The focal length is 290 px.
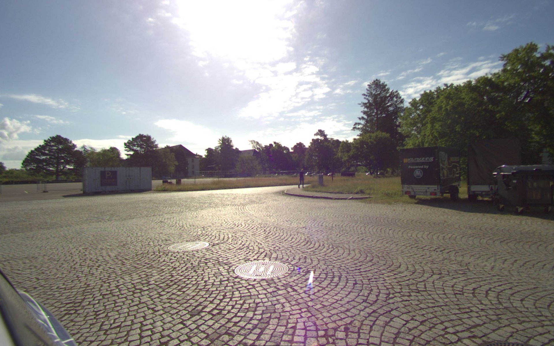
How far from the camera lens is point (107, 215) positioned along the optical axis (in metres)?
10.6

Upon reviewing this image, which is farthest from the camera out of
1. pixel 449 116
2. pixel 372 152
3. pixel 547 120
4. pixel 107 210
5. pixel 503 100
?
pixel 372 152

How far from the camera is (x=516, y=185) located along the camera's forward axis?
8525 millimetres

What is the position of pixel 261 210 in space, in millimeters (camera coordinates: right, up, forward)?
(-408, -1382, 10690)

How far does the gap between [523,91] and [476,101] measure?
4.91 meters

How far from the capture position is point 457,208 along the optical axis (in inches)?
369

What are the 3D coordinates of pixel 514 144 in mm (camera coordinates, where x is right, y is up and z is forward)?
(8725, 978, 10367)

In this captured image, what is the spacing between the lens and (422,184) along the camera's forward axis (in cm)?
1230

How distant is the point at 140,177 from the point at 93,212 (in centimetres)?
2043

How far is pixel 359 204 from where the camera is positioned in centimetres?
1136

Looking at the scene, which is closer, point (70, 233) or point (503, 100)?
point (70, 233)

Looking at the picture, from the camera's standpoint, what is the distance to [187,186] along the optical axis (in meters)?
31.2

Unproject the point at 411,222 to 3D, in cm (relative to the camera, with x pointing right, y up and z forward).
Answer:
(359, -127, 744)

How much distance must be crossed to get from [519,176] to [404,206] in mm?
3327

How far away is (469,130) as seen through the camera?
29246 mm

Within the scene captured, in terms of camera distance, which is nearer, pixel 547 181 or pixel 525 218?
pixel 525 218

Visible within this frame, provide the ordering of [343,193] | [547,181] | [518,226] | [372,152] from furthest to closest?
[372,152], [343,193], [547,181], [518,226]

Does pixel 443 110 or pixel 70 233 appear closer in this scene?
pixel 70 233

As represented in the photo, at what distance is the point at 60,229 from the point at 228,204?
678cm

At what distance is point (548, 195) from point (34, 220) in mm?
15958

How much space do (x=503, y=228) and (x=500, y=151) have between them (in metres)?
5.59

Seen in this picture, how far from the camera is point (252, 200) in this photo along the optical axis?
1511 cm

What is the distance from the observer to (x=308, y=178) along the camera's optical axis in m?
45.7
